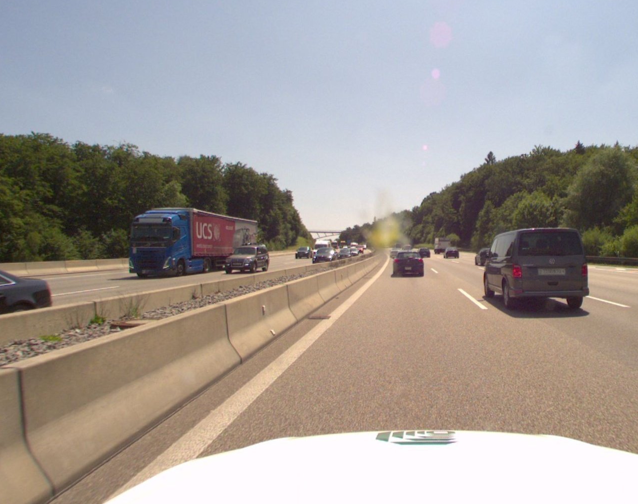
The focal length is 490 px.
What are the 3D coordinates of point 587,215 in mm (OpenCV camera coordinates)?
(37626, -5092, 62049)

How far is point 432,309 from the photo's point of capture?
1176cm

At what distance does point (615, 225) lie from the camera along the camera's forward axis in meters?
60.4

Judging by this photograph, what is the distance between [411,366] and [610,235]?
60.3 meters

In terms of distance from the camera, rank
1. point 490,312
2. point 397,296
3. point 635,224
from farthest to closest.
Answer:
point 635,224, point 397,296, point 490,312

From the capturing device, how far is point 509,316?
398 inches

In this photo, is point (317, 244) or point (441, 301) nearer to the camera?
point (441, 301)

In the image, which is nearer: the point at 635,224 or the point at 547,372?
the point at 547,372

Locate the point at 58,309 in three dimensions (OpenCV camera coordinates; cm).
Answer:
(-316, 71, 688)

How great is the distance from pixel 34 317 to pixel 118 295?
155 centimetres

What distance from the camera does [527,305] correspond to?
32.6ft

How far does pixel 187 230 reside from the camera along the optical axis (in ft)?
101

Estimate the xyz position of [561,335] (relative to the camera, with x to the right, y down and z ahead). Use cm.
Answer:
(416, 141, 769)

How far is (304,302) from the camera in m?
11.8

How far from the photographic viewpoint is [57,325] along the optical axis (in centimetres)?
675

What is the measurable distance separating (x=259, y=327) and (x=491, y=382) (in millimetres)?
4013

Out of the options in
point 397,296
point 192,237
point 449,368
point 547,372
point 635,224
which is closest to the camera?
point 547,372

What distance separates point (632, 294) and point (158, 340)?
14211mm

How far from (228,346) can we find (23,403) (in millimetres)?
3362

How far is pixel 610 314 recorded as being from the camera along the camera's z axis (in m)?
9.69

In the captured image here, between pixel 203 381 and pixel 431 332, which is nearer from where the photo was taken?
pixel 203 381

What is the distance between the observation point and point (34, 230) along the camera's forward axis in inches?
3426

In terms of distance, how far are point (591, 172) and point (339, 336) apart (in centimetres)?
6642
